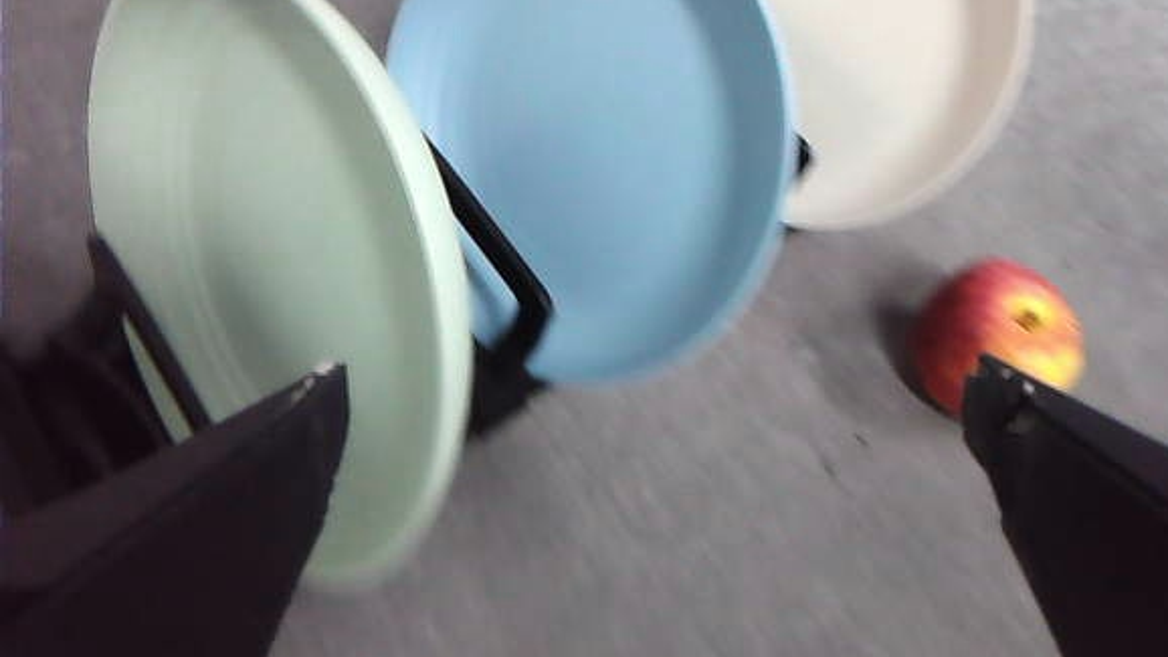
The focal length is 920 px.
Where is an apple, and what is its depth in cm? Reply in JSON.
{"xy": [999, 310], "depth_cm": 42.3}
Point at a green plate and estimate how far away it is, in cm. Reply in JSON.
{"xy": [271, 209], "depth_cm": 31.6}
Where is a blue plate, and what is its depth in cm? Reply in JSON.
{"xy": [587, 53], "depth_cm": 38.1}
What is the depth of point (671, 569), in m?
0.378
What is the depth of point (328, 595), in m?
0.352
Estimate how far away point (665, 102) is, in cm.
36.4
